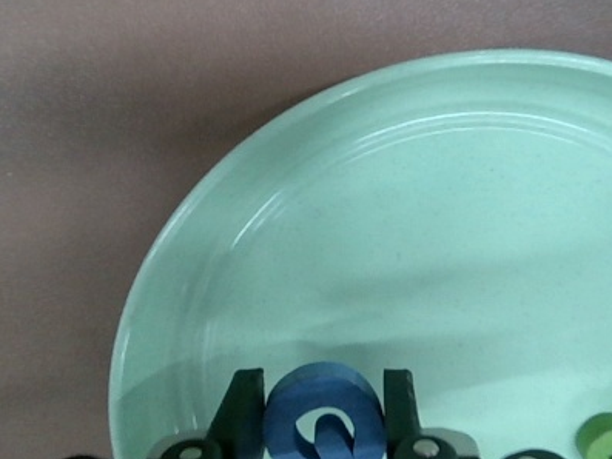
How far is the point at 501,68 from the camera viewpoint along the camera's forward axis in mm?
136

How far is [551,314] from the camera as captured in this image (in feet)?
0.562

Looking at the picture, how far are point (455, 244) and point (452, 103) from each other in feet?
0.134

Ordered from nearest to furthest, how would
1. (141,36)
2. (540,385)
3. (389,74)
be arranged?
(389,74) → (141,36) → (540,385)

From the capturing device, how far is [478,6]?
149mm

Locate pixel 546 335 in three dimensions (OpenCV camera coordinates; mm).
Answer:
(71, 31, 173)

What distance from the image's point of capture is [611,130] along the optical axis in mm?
147

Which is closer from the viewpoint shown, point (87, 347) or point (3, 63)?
point (3, 63)

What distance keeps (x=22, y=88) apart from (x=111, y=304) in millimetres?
65

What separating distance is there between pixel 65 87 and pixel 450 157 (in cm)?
10.5

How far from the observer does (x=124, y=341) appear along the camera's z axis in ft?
0.513

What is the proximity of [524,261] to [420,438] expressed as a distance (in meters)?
0.069

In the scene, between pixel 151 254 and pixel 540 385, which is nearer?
pixel 151 254

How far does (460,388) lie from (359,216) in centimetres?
6.3

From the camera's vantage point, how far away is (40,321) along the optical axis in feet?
0.606

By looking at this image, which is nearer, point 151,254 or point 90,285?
point 151,254

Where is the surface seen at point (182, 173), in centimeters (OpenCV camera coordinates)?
(-3.4, -1.6, 16.8)

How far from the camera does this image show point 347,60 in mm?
156

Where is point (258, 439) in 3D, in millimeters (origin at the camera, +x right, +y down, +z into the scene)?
(-12, 52, 155)

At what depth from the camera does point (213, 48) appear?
0.514 feet

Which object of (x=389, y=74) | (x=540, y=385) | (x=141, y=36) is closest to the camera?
(x=389, y=74)

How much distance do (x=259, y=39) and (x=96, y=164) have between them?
0.187ft

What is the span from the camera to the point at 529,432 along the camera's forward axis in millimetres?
184
